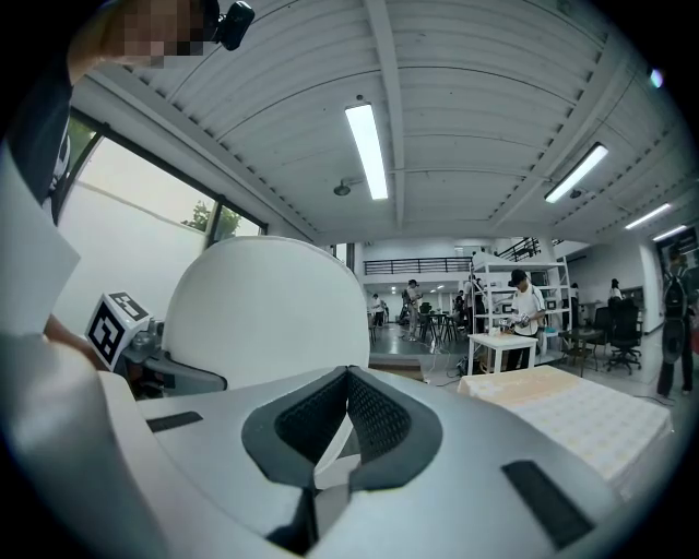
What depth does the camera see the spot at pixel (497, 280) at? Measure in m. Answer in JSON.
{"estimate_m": 2.274}

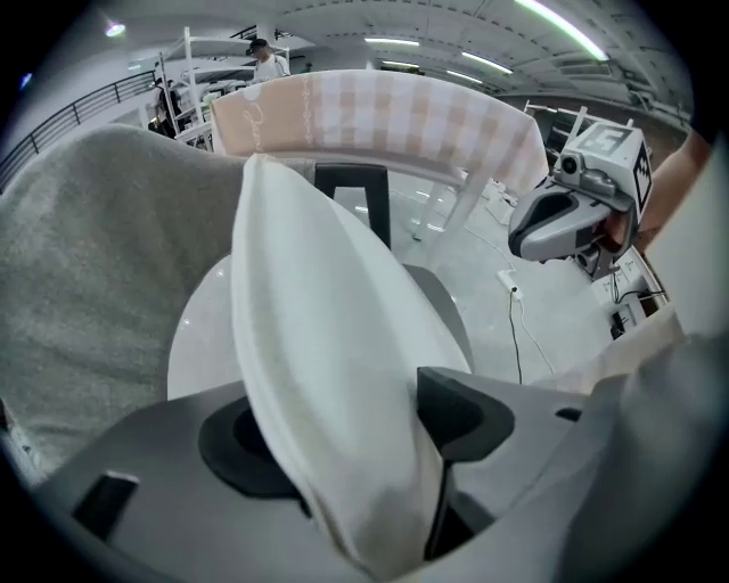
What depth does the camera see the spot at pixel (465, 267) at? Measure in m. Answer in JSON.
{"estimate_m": 1.039}

